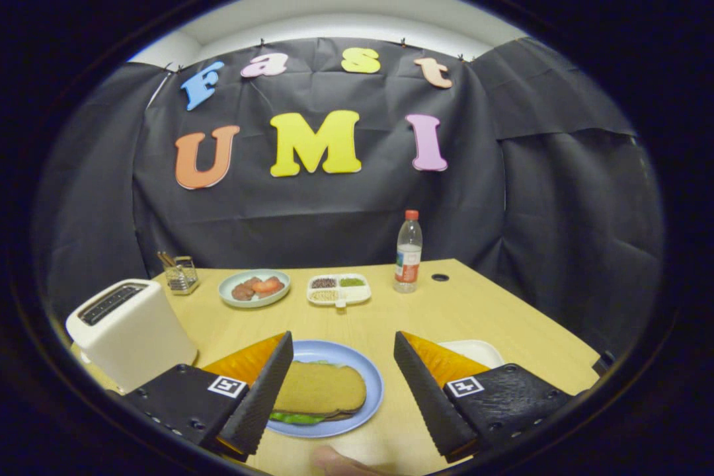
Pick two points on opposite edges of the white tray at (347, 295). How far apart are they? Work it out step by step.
True size ~ 15.9 cm
Edges: (306, 292), (370, 288)
Size in pixels = sqrt((370 - 306)**2 + (292 - 288)**2) = 64 px
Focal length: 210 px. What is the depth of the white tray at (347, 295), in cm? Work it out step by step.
Depth = focal length * true size / size in pixels = 210 * 15.9 / 64 = 52.2 cm
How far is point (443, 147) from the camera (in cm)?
76.8
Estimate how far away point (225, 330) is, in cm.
34.3
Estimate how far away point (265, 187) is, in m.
0.734
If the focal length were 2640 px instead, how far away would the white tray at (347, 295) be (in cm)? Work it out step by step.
Depth = focal length * true size / size in pixels = 2640 * 15.9 / 64 = 655.9 cm
